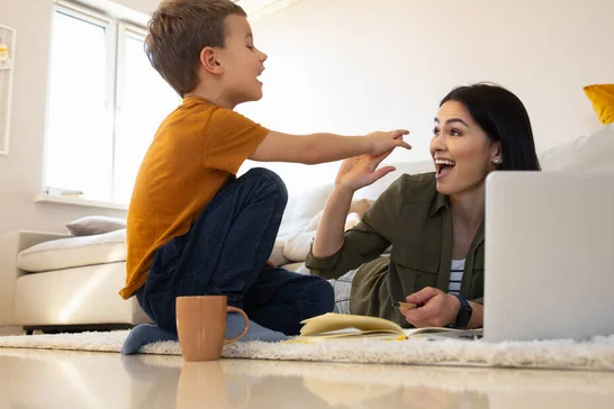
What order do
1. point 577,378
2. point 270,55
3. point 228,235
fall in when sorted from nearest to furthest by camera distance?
1. point 577,378
2. point 228,235
3. point 270,55

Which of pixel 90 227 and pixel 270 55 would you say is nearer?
pixel 90 227

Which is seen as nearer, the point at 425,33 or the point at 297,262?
the point at 297,262

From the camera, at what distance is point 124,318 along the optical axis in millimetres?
2944

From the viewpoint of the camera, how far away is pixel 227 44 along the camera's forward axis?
1.60 metres

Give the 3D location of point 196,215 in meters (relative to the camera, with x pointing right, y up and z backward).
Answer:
(-0.23, -0.02, -1.38)

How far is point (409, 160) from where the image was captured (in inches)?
150

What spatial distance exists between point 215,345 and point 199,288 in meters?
0.22

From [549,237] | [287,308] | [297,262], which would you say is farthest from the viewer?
[297,262]

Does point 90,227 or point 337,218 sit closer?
point 337,218

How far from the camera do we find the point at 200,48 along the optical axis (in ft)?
5.20

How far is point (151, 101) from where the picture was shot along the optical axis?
512cm

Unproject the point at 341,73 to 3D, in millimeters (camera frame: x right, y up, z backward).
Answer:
(223, 853, -4256)

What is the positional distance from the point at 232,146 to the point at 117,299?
1.86 meters

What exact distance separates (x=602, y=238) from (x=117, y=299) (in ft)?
8.11

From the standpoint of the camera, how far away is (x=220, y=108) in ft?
4.60

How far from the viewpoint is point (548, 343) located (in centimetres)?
87

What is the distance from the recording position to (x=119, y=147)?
4.87m

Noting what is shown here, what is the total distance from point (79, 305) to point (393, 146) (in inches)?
88.7

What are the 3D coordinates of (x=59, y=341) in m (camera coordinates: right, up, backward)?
(-0.66, -0.36, -1.74)

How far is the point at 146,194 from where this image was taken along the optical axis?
138 centimetres

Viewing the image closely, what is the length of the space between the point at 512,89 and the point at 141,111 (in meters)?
2.90

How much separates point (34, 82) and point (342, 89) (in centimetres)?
197
